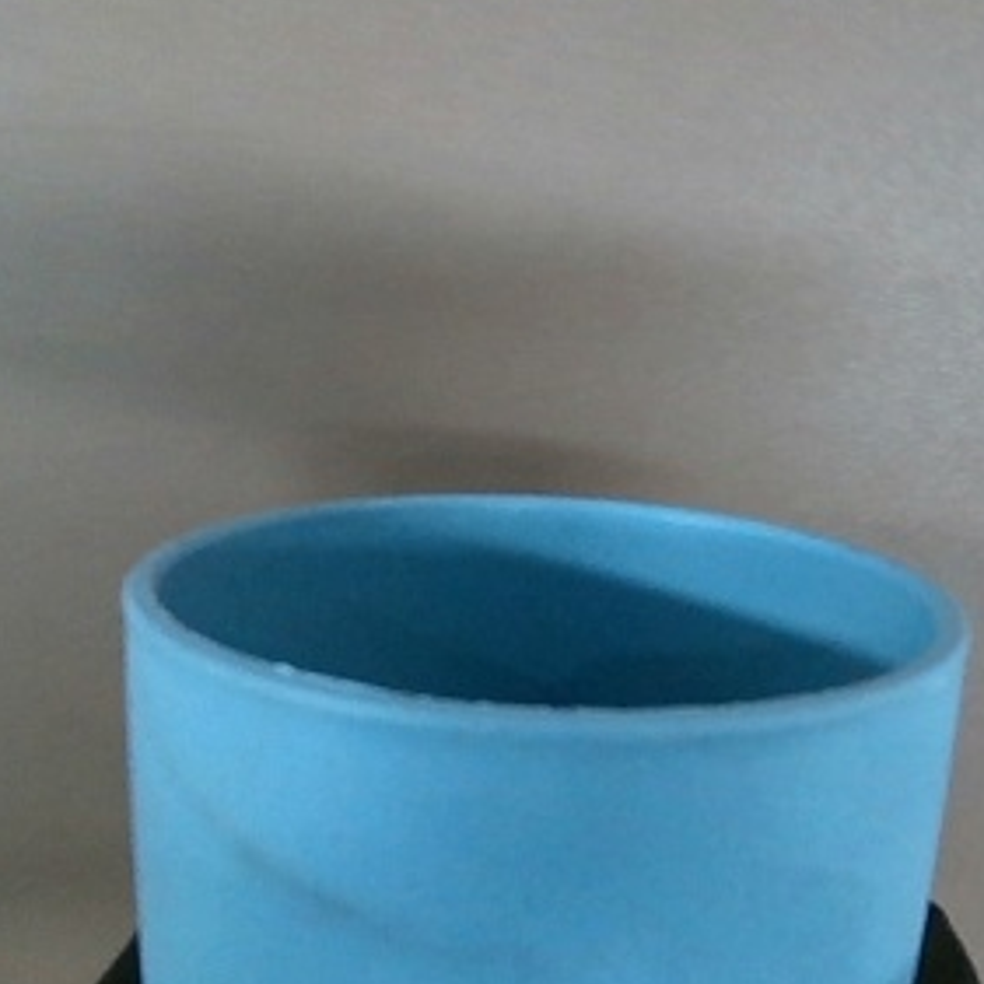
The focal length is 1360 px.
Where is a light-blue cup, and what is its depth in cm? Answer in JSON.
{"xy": [544, 800], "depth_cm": 9.5}
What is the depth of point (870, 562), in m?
0.155
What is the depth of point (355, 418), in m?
0.231
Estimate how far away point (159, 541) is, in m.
0.235
